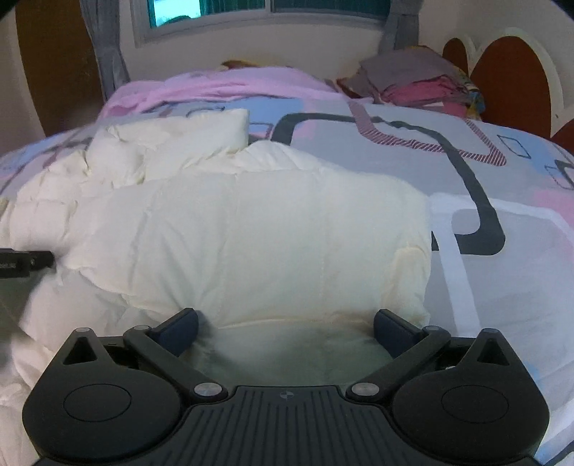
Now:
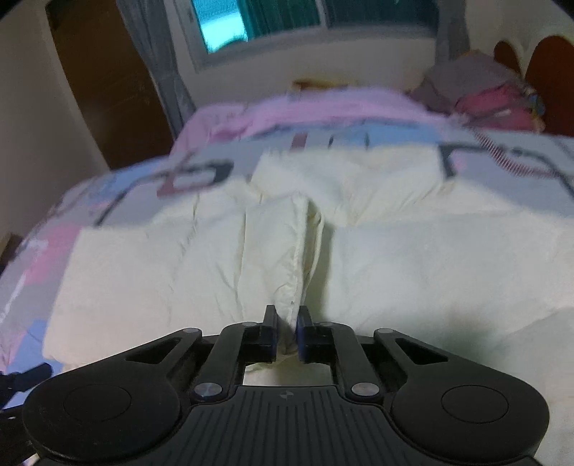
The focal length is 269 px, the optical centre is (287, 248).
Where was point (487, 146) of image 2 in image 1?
[356, 117]
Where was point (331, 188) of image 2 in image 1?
[134, 156]
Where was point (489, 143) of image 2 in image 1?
[360, 114]
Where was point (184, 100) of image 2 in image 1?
[120, 75]
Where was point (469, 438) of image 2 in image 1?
on the gripper
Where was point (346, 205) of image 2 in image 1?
[138, 171]
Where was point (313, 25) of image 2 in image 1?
[260, 8]
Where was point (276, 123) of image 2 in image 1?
[163, 99]
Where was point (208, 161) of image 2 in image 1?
[88, 136]
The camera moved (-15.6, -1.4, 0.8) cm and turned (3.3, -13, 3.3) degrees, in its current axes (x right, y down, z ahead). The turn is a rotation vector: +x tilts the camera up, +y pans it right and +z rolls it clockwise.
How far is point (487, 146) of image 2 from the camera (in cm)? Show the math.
In image 1: (356, 117)
Lens distortion: too large to triangulate
Estimated depth: about 32.3 cm
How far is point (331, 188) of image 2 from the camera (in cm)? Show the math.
In image 1: (134, 156)
Lens distortion: too large to triangulate
Estimated depth: about 27.0 cm
